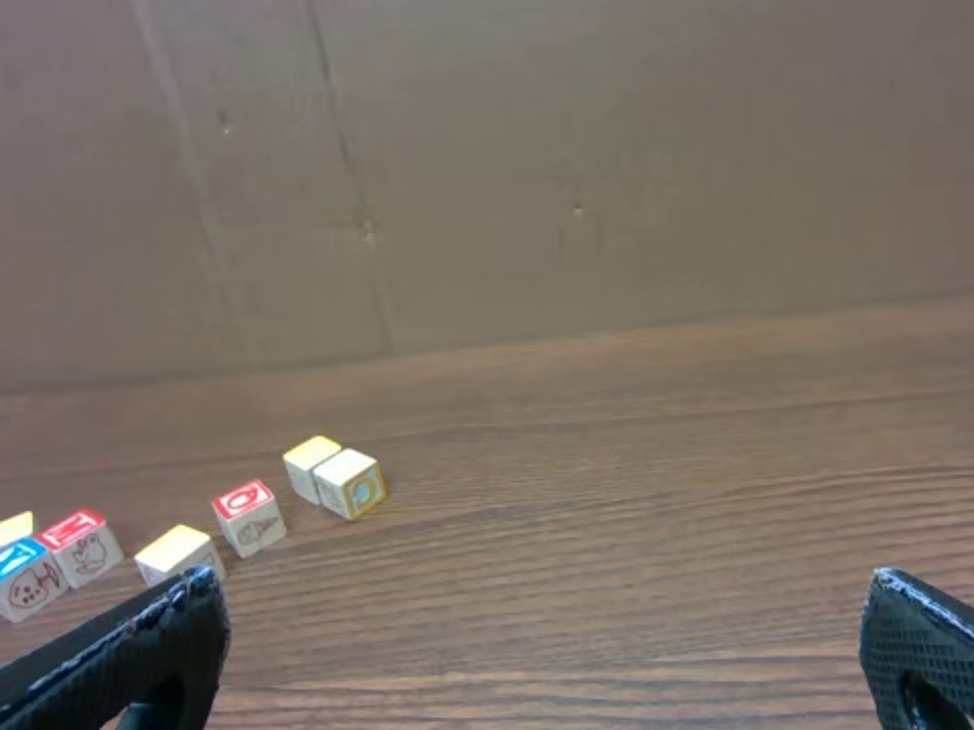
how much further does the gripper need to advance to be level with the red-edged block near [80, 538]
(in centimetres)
23.5 cm

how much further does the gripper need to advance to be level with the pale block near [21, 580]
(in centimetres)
20.9 cm

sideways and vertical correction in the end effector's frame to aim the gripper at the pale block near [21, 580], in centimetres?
29.4 cm left, 19.4 cm down

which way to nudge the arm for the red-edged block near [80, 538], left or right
left

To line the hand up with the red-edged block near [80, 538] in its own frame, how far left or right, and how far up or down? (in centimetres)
27.5 cm left, 18.5 cm down

